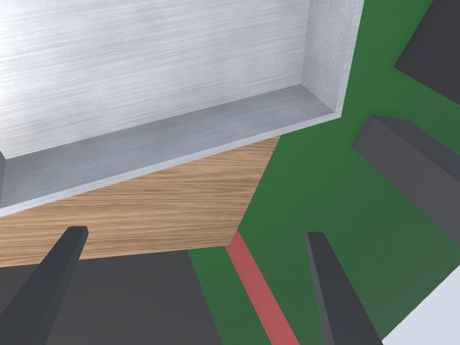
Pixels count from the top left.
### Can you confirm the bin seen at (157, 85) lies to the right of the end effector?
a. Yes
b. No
b

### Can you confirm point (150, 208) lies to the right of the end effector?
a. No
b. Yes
a

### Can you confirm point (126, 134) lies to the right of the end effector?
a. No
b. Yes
a

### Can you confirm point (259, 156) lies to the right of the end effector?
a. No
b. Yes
b

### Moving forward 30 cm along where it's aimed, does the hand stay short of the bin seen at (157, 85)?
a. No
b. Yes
a

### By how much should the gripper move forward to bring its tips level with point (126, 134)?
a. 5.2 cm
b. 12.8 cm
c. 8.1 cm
b

